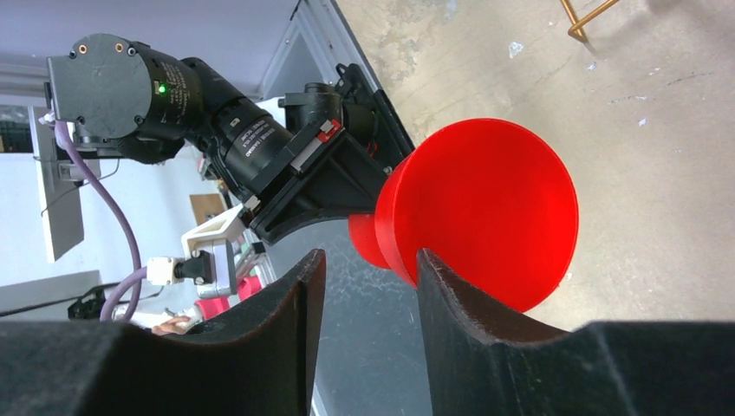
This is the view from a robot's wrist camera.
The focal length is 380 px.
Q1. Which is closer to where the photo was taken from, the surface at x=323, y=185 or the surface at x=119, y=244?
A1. The surface at x=323, y=185.

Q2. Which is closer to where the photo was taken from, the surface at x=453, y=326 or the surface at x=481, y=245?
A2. The surface at x=453, y=326.

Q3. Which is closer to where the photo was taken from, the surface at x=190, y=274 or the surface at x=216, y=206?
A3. The surface at x=190, y=274.

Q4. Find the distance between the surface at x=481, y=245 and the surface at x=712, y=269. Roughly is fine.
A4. 281 millimetres.

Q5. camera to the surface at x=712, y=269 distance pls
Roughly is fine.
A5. 313 millimetres.

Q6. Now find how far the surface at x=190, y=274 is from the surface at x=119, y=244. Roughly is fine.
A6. 2663 millimetres.

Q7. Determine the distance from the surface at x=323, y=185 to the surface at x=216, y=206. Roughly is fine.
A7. 2847 millimetres.

